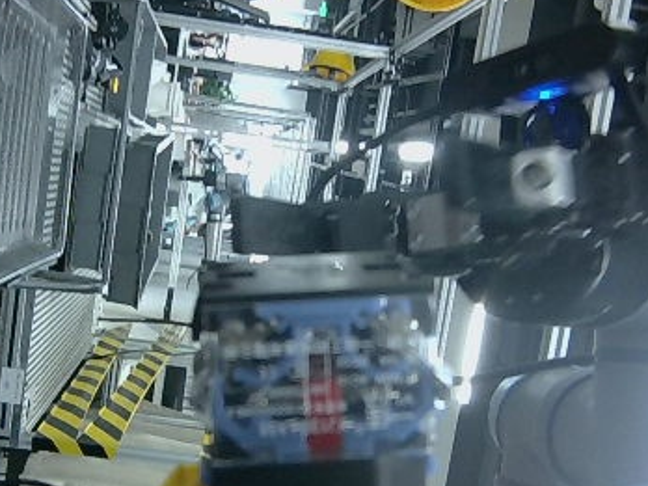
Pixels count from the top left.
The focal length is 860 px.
How far off is the spot at pixel (13, 127) from whoever took this picture? Roughly is fine.
Approximately 31 in

How much distance lies between the spot at pixel (60, 425) and the spot at pixel (257, 412), point to point? Roughly is fine.
Approximately 84 in

The spot at pixel (457, 116) or the spot at pixel (360, 405), farther from camera?
The spot at pixel (457, 116)

the depth at the spot at pixel (291, 470)? Roughly is fine.
Approximately 5 in

